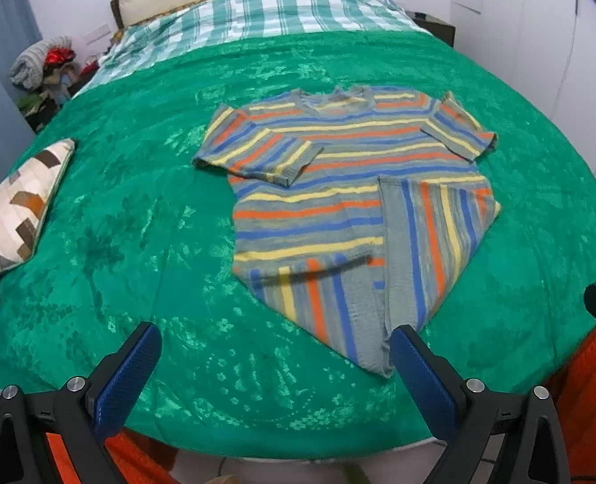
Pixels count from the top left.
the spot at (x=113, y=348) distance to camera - 9.0 in.
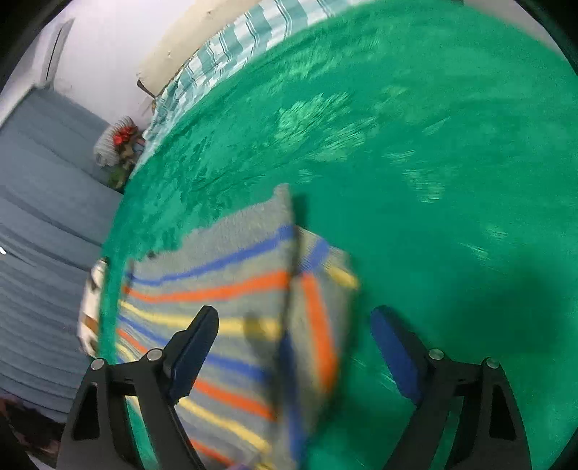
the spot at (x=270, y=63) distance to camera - 16.0 in.
